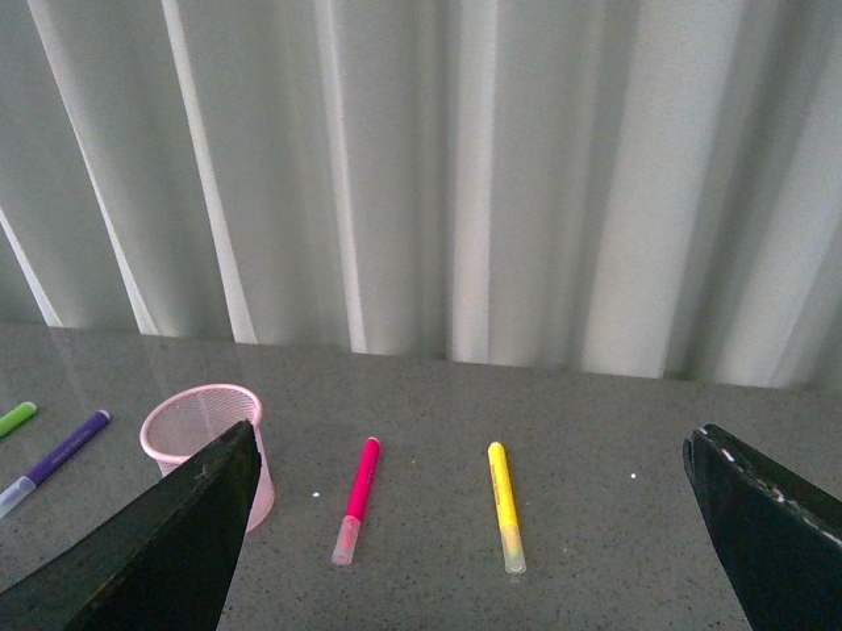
How far should you strafe to line up with the cup?
(A) right: 20.2 centimetres
(B) left: 20.2 centimetres
Answer: (B)
How far should you strafe to line up with the pink pen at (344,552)?
(A) left: 7.0 centimetres
(B) right: 7.0 centimetres
Answer: (A)
Up or down in my own frame, to aim at the pink pen?
(A) down
(B) up
Answer: (A)
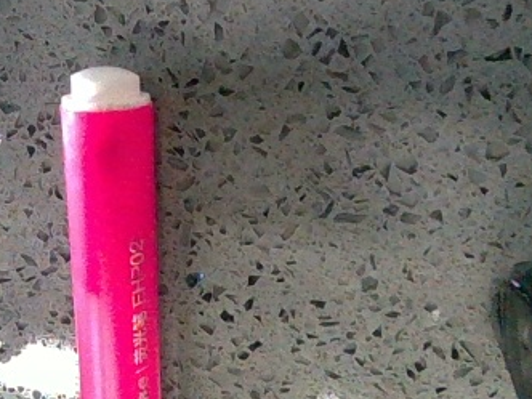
How far should you strafe to line up with the pink pen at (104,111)?
Answer: Left: 1.9 centimetres
Up or down in my own frame, to aim at the pink pen?
(A) up
(B) down
Answer: (A)
